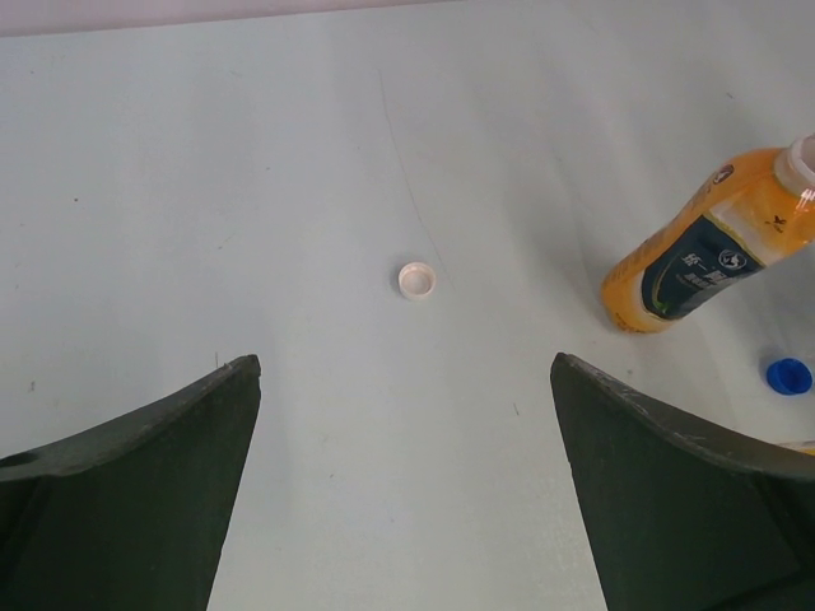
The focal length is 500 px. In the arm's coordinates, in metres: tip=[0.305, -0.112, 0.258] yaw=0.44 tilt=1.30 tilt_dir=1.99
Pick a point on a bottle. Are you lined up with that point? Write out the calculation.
Bottle: pixel (751, 215)
Where the gripper would land if lowered straight down: (390, 464)
Error right in the image ≈ 0.200 m
Error up in the image ≈ 0.116 m
Image right, in the arm's axes = (cos(yaw), sin(yaw)) = (cos(0.44), sin(0.44)) = (0.905, 0.426)
Image up, in the arm's axes = (-sin(yaw), cos(yaw)) = (-0.426, 0.905)
Move = error right * image right + error up * image up = 0.200 * (0.905, 0.426) + 0.116 * (-0.426, 0.905) = (0.132, 0.190) m
Target = tip + move = (0.305, -0.112) + (0.132, 0.190) = (0.437, 0.078) m
Distance to move = sqrt(0.132^2 + 0.190^2) = 0.231 m
Lined up (within 0.02 m)? 0.231 >= 0.02, so no
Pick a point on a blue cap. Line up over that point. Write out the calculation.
Blue cap: pixel (787, 374)
Where the gripper would land if lowered straight down: (390, 464)
Error right in the image ≈ 0.336 m
Error up in the image ≈ 0.071 m
Image right, in the arm's axes = (cos(yaw), sin(yaw)) = (cos(0.44), sin(0.44)) = (0.905, 0.426)
Image up, in the arm's axes = (-sin(yaw), cos(yaw)) = (-0.426, 0.905)
Move = error right * image right + error up * image up = 0.336 * (0.905, 0.426) + 0.071 * (-0.426, 0.905) = (0.274, 0.207) m
Target = tip + move = (0.305, -0.112) + (0.274, 0.207) = (0.579, 0.095) m
Distance to move = sqrt(0.274^2 + 0.207^2) = 0.343 m
Lined up already (within 0.02 m)? 0.343 >= 0.02, so no
